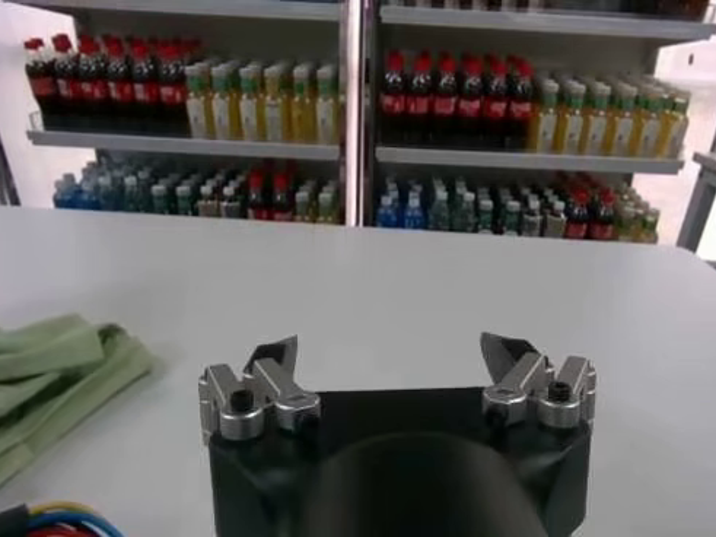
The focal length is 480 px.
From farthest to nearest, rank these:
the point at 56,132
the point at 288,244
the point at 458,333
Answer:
the point at 56,132, the point at 288,244, the point at 458,333

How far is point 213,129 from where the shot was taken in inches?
55.09

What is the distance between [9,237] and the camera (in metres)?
0.570

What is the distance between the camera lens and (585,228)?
1.361 meters

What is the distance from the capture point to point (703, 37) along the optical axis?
1.174m

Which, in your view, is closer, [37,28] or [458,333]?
[458,333]

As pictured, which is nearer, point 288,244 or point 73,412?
point 73,412

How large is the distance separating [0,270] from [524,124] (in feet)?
4.022

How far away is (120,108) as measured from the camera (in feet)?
4.562

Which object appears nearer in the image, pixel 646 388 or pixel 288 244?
pixel 646 388

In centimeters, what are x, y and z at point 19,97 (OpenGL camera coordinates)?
(-135.4, 68.9, -204.4)

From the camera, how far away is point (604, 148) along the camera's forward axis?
1289mm

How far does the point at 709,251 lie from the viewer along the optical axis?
6.257 ft

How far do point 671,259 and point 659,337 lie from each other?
18.9 centimetres

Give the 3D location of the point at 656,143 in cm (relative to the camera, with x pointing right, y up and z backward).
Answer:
(83.6, 34.9, -125.9)

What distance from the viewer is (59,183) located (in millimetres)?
1500

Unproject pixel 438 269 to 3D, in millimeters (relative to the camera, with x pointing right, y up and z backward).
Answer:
(87, -1, -511)

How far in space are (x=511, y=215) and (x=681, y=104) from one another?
0.541 meters

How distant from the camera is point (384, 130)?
1.363 m

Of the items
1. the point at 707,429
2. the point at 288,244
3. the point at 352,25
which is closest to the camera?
the point at 707,429

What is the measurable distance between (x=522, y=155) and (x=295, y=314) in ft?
3.480

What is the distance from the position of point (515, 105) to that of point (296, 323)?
3.640ft
